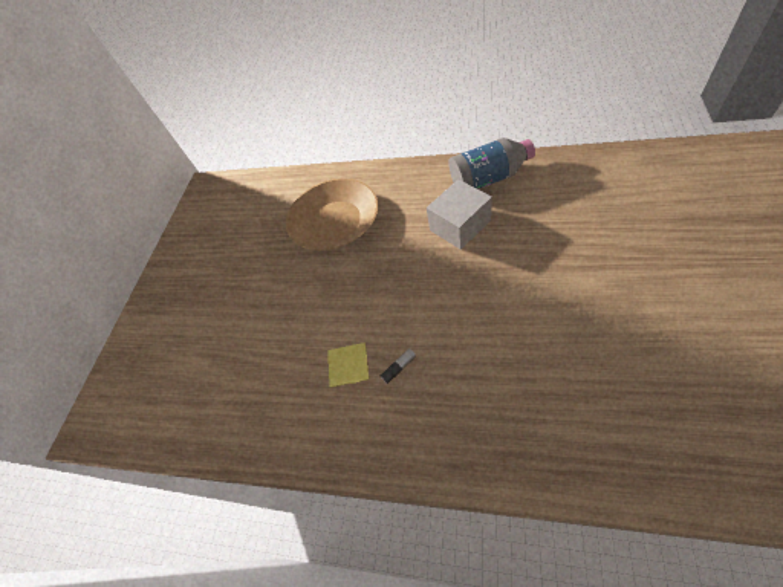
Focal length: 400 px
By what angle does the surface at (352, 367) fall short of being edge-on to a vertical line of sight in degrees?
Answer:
About 90 degrees
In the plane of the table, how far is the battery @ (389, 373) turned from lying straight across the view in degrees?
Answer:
About 42 degrees
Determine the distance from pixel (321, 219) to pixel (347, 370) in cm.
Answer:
About 27.4 cm
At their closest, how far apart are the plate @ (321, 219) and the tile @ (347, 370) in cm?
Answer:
About 15.4 cm
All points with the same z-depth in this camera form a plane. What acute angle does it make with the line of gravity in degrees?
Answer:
About 56 degrees
